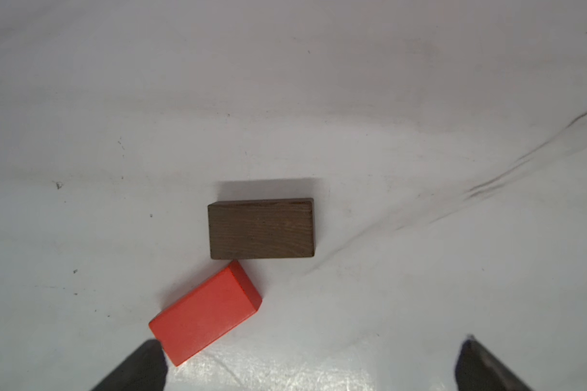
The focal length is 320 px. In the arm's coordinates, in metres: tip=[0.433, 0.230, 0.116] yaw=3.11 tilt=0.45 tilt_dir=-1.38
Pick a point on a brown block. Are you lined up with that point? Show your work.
Brown block: pixel (261, 229)
Spot straight below the gripper: (322, 259)
Offset right in the picture ≈ -0.034 m
Offset up in the picture ≈ 0.020 m
Picture right, in the arm's axes = (cos(yaw), sin(yaw)) = (cos(3.11), sin(3.11)) = (-1.000, 0.032)
Picture up, in the arm's axes = (-sin(yaw), cos(yaw)) = (-0.032, -1.000)
Move = offset right × picture right + offset up × picture up = -0.034 × (-1.000, 0.032) + 0.020 × (-0.032, -1.000) = (0.033, -0.021) m
Goal = tip + move = (0.433, 0.230) + (0.033, -0.021) = (0.466, 0.209) m
Distance to move = √(0.033² + (-0.021)²) = 0.039 m
Lined up (within 0.02 m)? 0.039 ≥ 0.02, so no
